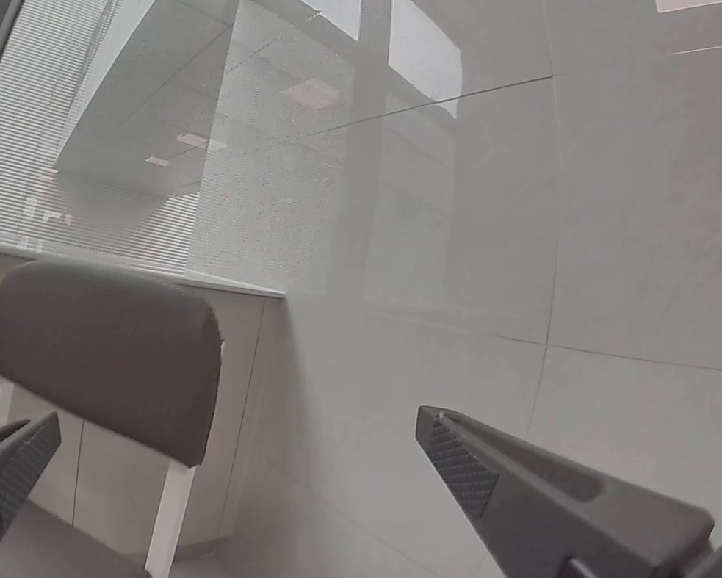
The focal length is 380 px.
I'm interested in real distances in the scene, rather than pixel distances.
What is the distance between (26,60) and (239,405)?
1.154 meters

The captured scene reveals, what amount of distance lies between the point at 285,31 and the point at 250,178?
0.471m

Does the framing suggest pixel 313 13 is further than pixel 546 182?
Yes

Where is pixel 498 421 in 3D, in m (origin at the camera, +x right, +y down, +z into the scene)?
(0.207, 0.192, 0.569)

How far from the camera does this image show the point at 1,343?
385 millimetres

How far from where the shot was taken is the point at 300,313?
33.48 inches

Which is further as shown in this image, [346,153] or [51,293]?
[346,153]

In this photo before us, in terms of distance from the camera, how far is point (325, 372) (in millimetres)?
788

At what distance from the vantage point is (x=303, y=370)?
0.828m

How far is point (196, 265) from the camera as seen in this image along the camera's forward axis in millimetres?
1145

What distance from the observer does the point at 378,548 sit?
0.661 m

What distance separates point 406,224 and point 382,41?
41.7cm

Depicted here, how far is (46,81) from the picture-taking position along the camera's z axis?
0.732 m

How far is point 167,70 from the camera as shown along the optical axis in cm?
103.0

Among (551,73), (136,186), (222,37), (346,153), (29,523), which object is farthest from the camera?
(222,37)

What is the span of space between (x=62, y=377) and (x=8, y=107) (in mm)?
896

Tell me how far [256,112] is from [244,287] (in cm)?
57.6

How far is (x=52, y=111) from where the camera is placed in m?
0.766

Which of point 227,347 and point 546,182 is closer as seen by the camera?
point 546,182

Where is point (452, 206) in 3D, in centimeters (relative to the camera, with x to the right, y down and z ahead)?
(15.6, -13.3, 64.2)

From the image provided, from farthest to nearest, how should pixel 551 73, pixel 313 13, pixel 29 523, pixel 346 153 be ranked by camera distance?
pixel 313 13
pixel 346 153
pixel 551 73
pixel 29 523

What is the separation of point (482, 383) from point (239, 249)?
28.13 inches

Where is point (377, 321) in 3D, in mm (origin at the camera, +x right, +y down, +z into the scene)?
(32, 59, 722)
